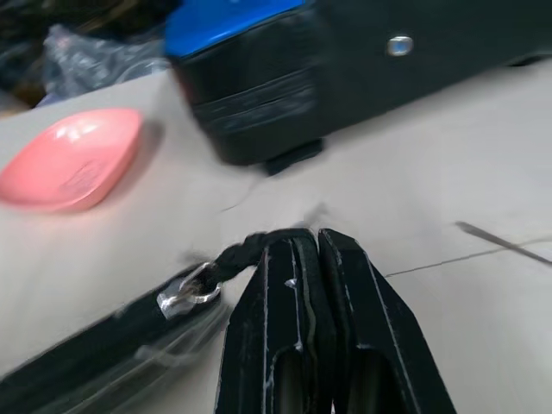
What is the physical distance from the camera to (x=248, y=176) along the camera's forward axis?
0.322m

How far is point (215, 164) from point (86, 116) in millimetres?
172

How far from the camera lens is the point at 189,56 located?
23.1 centimetres

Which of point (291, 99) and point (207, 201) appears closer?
point (291, 99)

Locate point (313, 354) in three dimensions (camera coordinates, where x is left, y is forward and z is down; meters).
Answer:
(-0.008, 0.063, 0.027)

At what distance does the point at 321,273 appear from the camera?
7.9 cm

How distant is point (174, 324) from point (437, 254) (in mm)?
188

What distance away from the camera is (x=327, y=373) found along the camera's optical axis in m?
0.063

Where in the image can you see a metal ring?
(186, 294)

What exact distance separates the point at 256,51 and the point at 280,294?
20.3 cm

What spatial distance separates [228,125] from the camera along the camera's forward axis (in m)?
0.262

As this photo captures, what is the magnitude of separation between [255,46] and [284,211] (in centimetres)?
12.8

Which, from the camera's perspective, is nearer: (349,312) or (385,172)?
(349,312)

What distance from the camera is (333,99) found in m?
0.259

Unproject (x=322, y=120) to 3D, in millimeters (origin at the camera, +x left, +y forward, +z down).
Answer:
(-39, 269, -70)

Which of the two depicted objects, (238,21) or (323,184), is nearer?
(238,21)

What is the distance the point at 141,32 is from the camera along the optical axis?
2.735 ft

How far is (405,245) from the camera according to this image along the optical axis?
239mm
